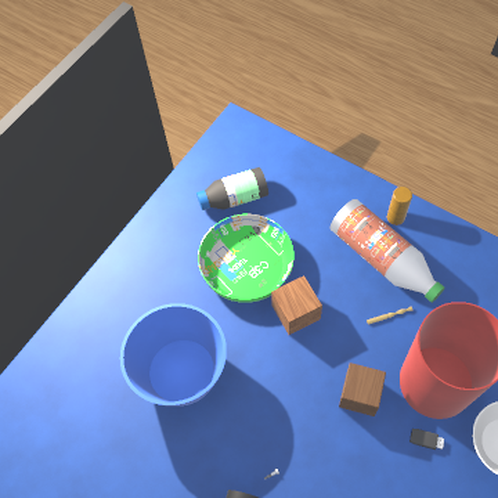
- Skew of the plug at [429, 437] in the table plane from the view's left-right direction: 17 degrees
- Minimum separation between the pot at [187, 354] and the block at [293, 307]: 95 millimeters
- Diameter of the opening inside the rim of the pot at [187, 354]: 131 millimeters
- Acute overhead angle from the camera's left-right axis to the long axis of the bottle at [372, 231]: 47 degrees
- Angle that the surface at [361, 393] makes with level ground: 1 degree
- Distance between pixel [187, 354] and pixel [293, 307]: 171 millimeters
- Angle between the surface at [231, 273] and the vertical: 90 degrees
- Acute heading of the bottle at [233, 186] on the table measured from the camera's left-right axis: 19 degrees
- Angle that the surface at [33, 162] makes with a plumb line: 0 degrees
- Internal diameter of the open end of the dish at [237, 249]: 141 millimeters
